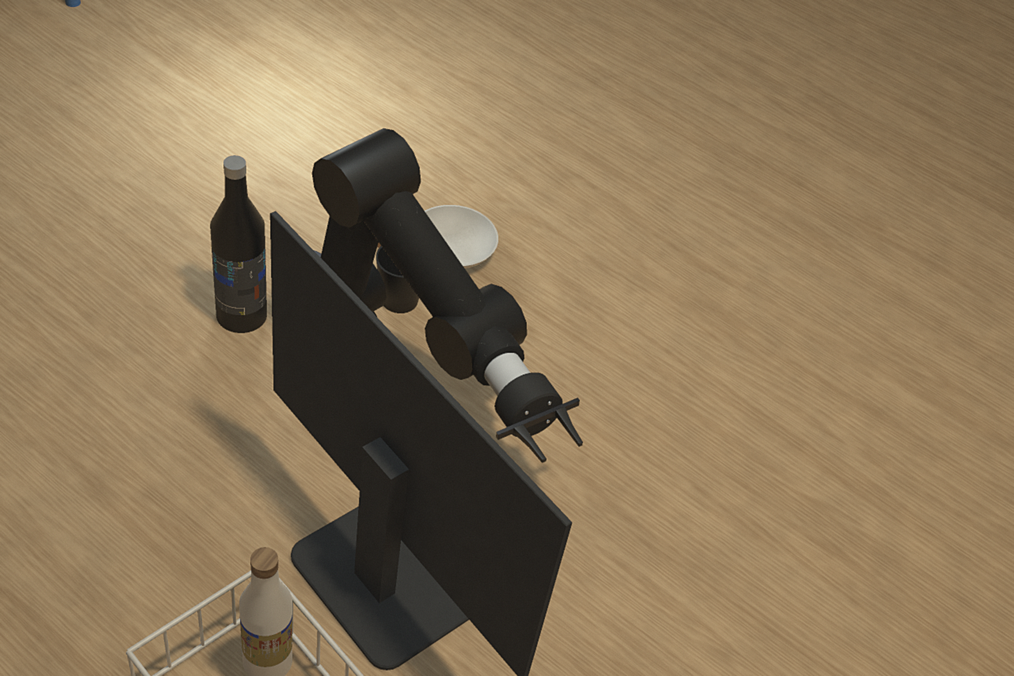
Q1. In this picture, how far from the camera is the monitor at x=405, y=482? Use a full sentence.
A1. The distance between the lens and the monitor at x=405, y=482 is 1.44 metres.

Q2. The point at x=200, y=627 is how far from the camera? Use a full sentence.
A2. The depth at the point at x=200, y=627 is 1.52 metres.

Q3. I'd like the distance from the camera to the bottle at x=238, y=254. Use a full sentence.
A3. By my estimate, the bottle at x=238, y=254 is 1.78 metres from the camera.

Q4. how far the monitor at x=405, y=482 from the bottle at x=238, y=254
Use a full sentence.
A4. The 3D distance between the monitor at x=405, y=482 and the bottle at x=238, y=254 comes to 0.51 metres.

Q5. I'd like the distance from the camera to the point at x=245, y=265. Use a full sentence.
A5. The distance between the lens and the point at x=245, y=265 is 1.80 metres.

